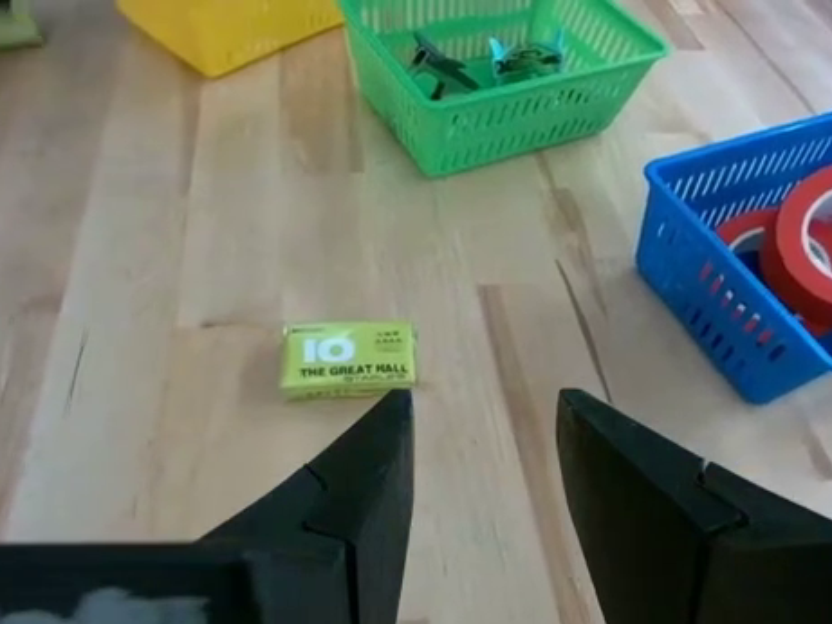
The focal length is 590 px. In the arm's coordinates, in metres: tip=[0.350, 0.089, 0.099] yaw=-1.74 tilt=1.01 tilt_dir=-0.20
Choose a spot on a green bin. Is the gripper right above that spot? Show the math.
Green bin: at (471, 128)
Going straight down, the gripper lands at: (456, 580)
Gap right in the image ≈ 0.007 m
Gap up in the image ≈ 0.204 m
Image right, in the arm's axes = (cos(yaw), sin(yaw)) = (cos(-1.74), sin(-1.74)) = (-0.168, -0.986)
Image up, in the arm's axes = (-sin(yaw), cos(yaw)) = (0.986, -0.168)
Move = gap right · image right + gap up · image up = 0.007 · (-0.168, -0.986) + 0.204 · (0.986, -0.168) = (0.200, -0.041) m
Goal = tip + move = (0.350, 0.089) + (0.200, -0.041) = (0.550, 0.048) m
Distance to move = √(0.200² + (-0.041)²) = 0.204 m
Lined up (within 0.02 m)? 0.204 ≥ 0.02, so no
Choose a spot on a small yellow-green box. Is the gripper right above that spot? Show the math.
Small yellow-green box: at (347, 359)
Going straight down, the gripper lands at: (456, 580)
Gap right in the image ≈ -0.043 m
Gap up in the image ≈ 0.076 m
Image right, in the arm's axes = (cos(yaw), sin(yaw)) = (cos(-1.74), sin(-1.74)) = (-0.168, -0.986)
Image up, in the arm's axes = (-sin(yaw), cos(yaw)) = (0.986, -0.168)
Move = gap right · image right + gap up · image up = -0.043 · (-0.168, -0.986) + 0.076 · (0.986, -0.168) = (0.082, 0.030) m
Goal = tip + move = (0.350, 0.089) + (0.082, 0.030) = (0.432, 0.119) m
Distance to move = √(0.082² + 0.030²) = 0.087 m
Lined up (within 0.02 m)? 0.087 ≥ 0.02, so no
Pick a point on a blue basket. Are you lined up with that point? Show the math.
Blue basket: at (731, 177)
Going straight down, the gripper lands at: (456, 580)
Gap right in the image ≈ 0.132 m
Gap up in the image ≈ 0.178 m
Image right, in the arm's axes = (cos(yaw), sin(yaw)) = (cos(-1.74), sin(-1.74)) = (-0.168, -0.986)
Image up, in the arm's axes = (-sin(yaw), cos(yaw)) = (0.986, -0.168)
Move = gap right · image right + gap up · image up = 0.132 · (-0.168, -0.986) + 0.178 · (0.986, -0.168) = (0.153, -0.160) m
Goal = tip + move = (0.350, 0.089) + (0.153, -0.160) = (0.503, -0.071) m
Distance to move = √(0.153² + (-0.160)²) = 0.221 m
Lined up (within 0.02 m)? 0.221 ≥ 0.02, so no
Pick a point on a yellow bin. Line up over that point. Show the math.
Yellow bin: at (219, 33)
Going straight down, the gripper lands at: (456, 580)
Gap right in the image ≈ -0.134 m
Gap up in the image ≈ 0.272 m
Image right, in the arm's axes = (cos(yaw), sin(yaw)) = (cos(-1.74), sin(-1.74)) = (-0.168, -0.986)
Image up, in the arm's axes = (-sin(yaw), cos(yaw)) = (0.986, -0.168)
Move = gap right · image right + gap up · image up = -0.134 · (-0.168, -0.986) + 0.272 · (0.986, -0.168) = (0.291, 0.086) m
Goal = tip + move = (0.350, 0.089) + (0.291, 0.086) = (0.641, 0.175) m
Distance to move = √(0.291² + 0.086²) = 0.303 m
Lined up to begin with (within 0.02 m)? 0.303 ≥ 0.02, so no
